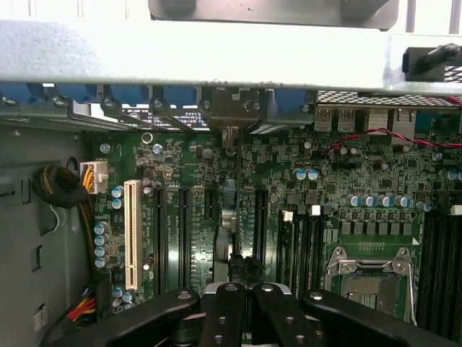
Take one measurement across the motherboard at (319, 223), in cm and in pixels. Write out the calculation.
True size ≈ 30.1 cm
Edges: (95, 207), (456, 234)
Apparent size = sqrt((456 - 95)^2 + (234 - 207)^2) = 362 px
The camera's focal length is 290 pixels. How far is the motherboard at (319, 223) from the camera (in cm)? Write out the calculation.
Distance from the camera = focal length * true size / apparent size = 290 * 30.1 / 362 = 24.1 cm
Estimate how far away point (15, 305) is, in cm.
15.7
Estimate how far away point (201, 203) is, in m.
0.23
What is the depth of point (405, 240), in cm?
23.9
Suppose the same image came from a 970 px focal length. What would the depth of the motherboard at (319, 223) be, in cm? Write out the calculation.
Distance from the camera = focal length * true size / apparent size = 970 * 30.1 / 362 = 80.7 cm
